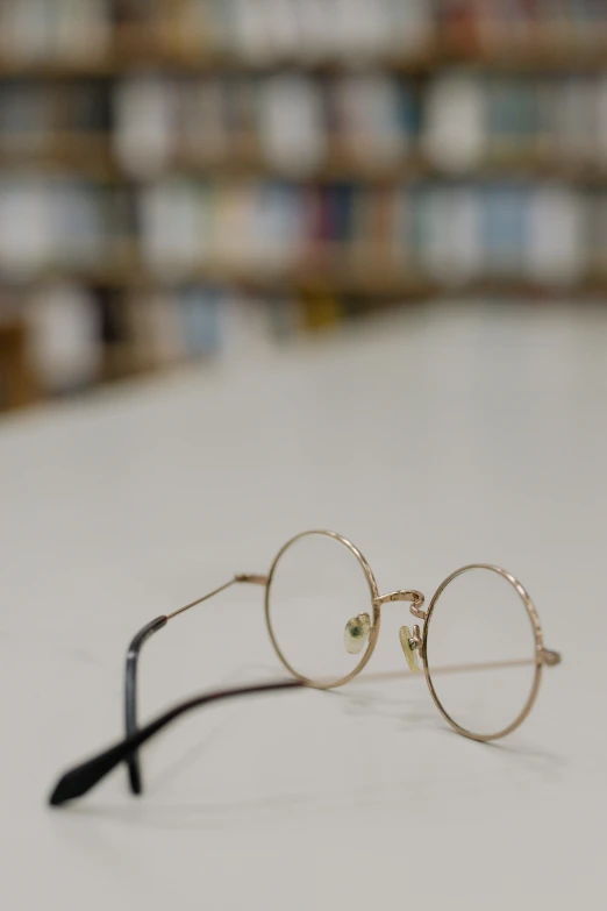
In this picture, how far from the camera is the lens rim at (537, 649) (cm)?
38.8cm.

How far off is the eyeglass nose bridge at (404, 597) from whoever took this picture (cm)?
41.5cm.

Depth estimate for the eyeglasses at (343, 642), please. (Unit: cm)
42.5cm.

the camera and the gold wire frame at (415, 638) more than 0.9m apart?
No.

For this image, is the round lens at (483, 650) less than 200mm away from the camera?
No.

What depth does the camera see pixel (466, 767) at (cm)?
38.0cm.

